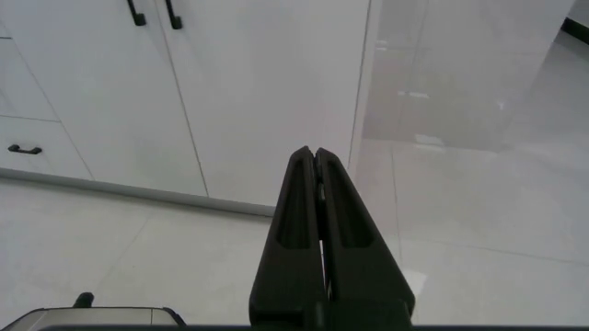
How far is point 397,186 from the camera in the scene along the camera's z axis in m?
1.044

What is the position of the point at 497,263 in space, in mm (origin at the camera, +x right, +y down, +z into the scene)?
(558, 261, 821)

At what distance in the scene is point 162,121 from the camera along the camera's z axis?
73.0 centimetres

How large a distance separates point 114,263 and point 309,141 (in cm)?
64.9

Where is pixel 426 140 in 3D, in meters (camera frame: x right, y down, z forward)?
(0.566, -0.121, 1.284)

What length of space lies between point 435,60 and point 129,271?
120.3 cm

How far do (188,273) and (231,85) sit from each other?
515mm

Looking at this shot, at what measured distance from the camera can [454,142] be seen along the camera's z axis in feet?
4.140

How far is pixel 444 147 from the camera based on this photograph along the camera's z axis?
1181 mm

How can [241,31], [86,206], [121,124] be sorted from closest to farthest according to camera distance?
1. [241,31]
2. [121,124]
3. [86,206]

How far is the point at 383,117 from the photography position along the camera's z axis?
1.258 meters

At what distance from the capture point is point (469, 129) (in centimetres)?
121.5

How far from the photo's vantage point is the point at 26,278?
80.8cm

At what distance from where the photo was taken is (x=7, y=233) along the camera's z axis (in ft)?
3.024

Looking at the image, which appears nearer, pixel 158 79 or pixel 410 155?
pixel 158 79

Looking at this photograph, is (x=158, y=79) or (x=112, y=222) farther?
(x=112, y=222)

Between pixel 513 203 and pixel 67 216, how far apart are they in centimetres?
145.1

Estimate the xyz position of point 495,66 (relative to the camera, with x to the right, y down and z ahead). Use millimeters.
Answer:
(714, -364, 1055)

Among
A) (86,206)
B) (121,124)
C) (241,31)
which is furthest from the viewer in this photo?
(86,206)

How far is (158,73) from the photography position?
2.119 ft

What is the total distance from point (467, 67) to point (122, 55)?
1.093 meters

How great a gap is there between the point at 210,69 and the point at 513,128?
4.176 ft

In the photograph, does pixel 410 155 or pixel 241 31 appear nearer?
pixel 241 31
